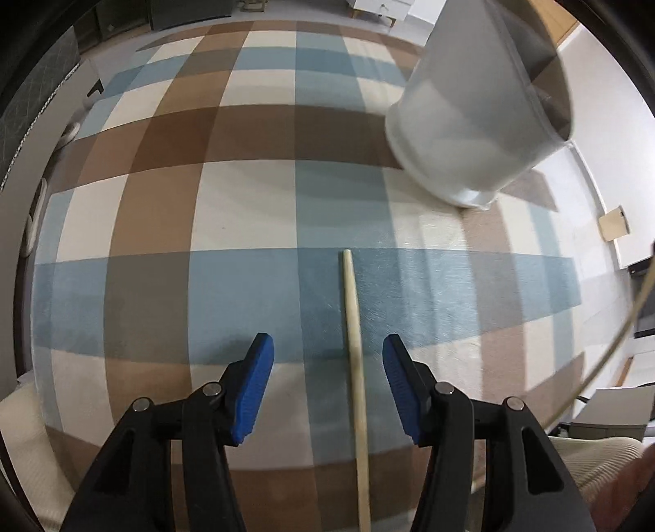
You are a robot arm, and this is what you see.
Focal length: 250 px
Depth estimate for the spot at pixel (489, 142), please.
Along the camera's viewing axis, the spot at pixel (489, 142) is 9.3 cm out.
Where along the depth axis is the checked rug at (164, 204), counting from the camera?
The checked rug at (164, 204) lies at roughly 11.1 cm from the camera.
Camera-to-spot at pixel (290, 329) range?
The camera's distance to the spot at pixel (290, 329) comes out to 11.1 cm.
